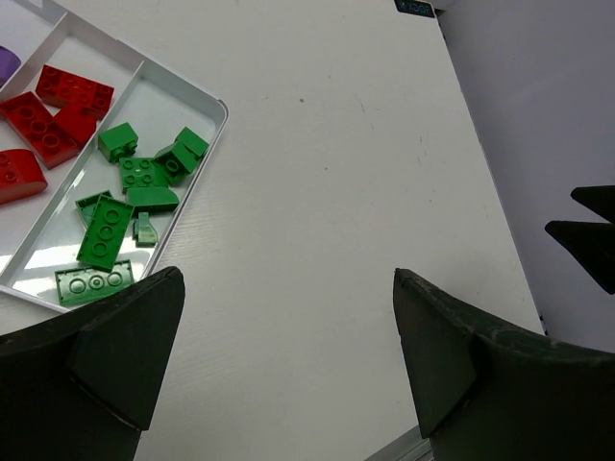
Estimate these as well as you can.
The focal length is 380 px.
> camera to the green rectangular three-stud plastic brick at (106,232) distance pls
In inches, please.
13.8 inches
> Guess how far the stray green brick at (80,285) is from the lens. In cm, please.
34.8 centimeters
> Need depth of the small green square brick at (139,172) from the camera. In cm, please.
38.4 centimeters
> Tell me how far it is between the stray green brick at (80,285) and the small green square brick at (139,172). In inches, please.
4.9 inches
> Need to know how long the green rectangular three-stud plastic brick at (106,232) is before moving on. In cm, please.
6.4 centimeters
